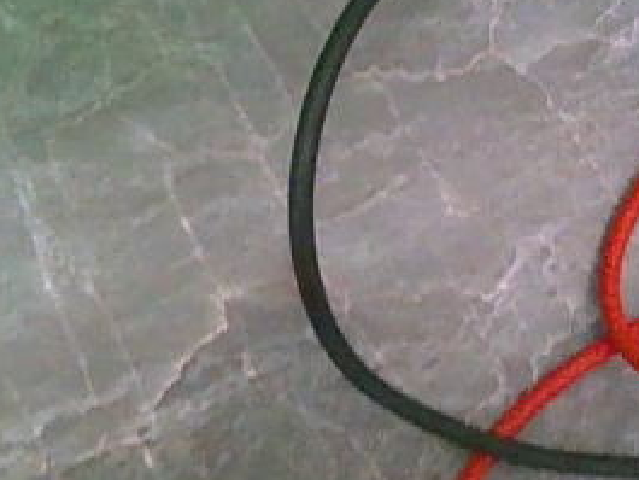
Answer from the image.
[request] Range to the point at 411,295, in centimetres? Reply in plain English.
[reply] Approximately 14 cm.
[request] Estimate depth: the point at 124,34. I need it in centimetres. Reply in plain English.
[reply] Roughly 15 cm from the viewpoint.
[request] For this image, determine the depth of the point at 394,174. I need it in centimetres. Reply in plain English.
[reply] Roughly 15 cm.
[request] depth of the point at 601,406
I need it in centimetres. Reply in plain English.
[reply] The camera is 14 cm from the point at 601,406.
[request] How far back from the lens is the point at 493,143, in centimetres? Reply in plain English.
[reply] That's 15 cm.
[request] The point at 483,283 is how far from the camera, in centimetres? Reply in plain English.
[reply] Depth: 14 cm.
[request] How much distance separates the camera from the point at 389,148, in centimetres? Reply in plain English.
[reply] Its depth is about 15 cm.
